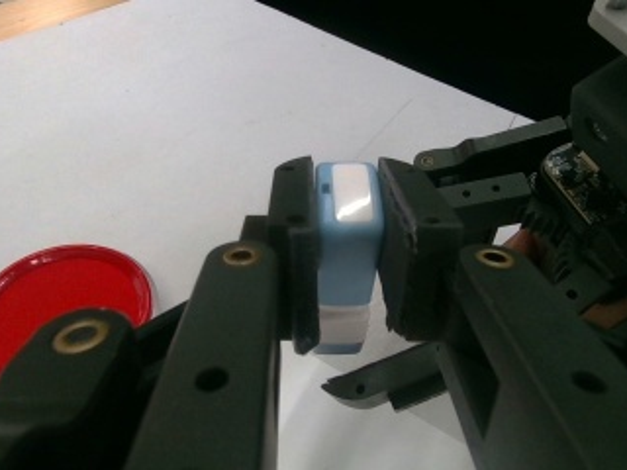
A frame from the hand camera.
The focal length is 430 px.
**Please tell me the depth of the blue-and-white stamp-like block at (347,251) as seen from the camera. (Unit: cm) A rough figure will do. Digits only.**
10

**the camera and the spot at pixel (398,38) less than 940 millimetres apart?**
Yes.

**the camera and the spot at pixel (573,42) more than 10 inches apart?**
Yes.

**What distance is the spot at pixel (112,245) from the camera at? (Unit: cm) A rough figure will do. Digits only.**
23

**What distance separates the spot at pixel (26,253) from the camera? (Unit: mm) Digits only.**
221

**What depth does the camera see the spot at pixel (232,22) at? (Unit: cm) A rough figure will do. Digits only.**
44

